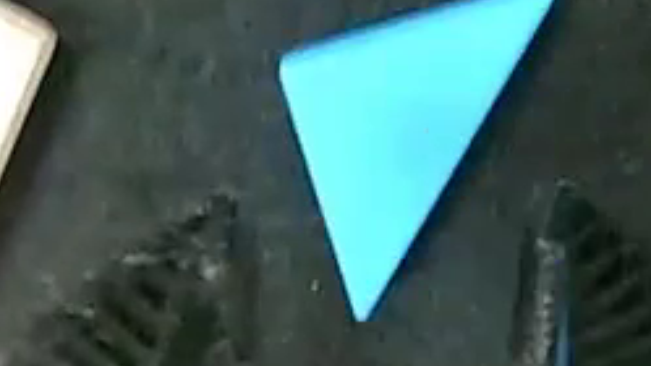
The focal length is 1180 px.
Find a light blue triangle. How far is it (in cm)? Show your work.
Pixel: (411, 121)
Edge pixels: (290, 53), (463, 155)
Span in pixels = √((463 − 290)² + (155 − 53)²) = 201 px
Physical span ≈ 2.5 cm
Depth = focal length × physical span / span in pixels = 1180 × 2.5 / 201 = 14.7 cm
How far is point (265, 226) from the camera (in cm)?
15.6
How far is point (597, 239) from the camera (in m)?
0.12
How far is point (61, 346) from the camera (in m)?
0.11
